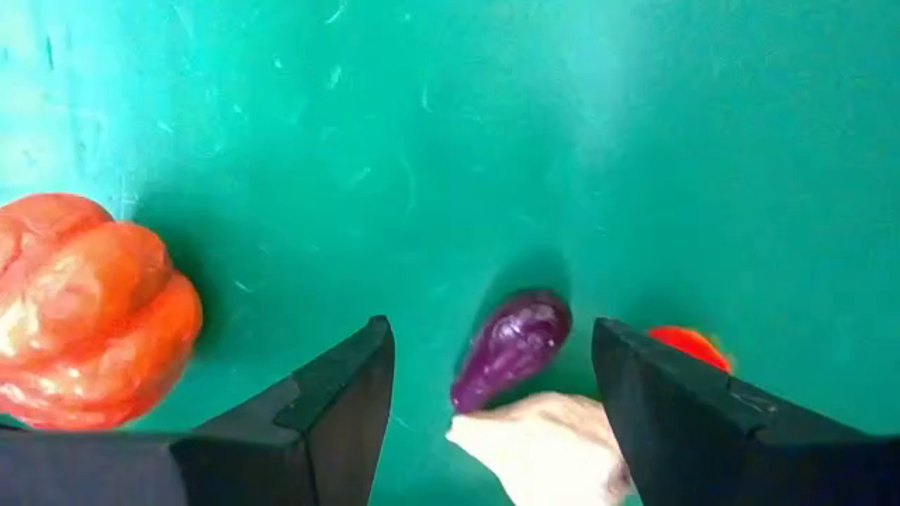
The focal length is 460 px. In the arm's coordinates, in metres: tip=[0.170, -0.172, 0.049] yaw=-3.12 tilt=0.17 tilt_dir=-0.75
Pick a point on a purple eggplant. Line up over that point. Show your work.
Purple eggplant: pixel (516, 343)
Going straight down, the gripper lands at: (501, 273)
Gap right in the image ≈ 0.006 m
Gap up in the image ≈ -0.019 m
Image right, in the arm's axes = (cos(yaw), sin(yaw)) = (cos(-3.12), sin(-3.12)) = (-1.000, -0.022)
Image up, in the arm's axes = (-sin(yaw), cos(yaw)) = (0.022, -1.000)
Move = gap right × image right + gap up × image up = 0.006 × (-1.000, -0.022) + (-0.019) × (0.022, -1.000) = (-0.006, 0.019) m
Target = tip + move = (0.170, -0.172) + (-0.006, 0.019) = (0.164, -0.153) m
Length of the move = √((-0.006)² + 0.019²) = 0.01992 m
Lined up before moving (within 0.02 m)? 0.01992 < 0.02, so yes
